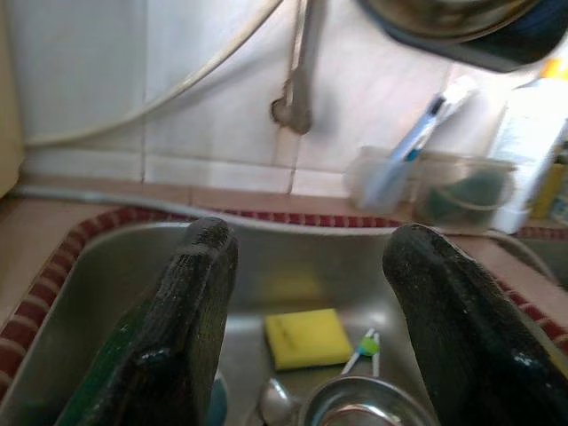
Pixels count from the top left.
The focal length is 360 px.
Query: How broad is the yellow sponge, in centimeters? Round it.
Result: 10 centimetres.
